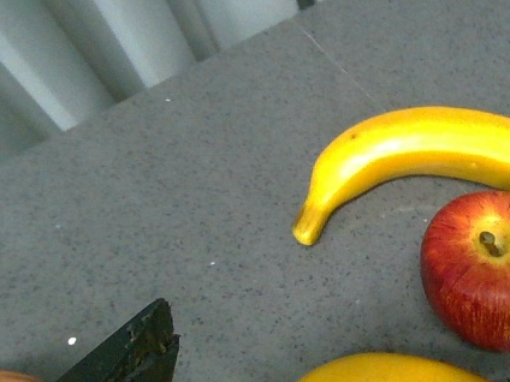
**After spinning the image half a turn, is the banana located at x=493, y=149 on the left-hand side?**
yes

**To slide the banana to the horizontal centre of the photo, which way should it move, left or right?**
left

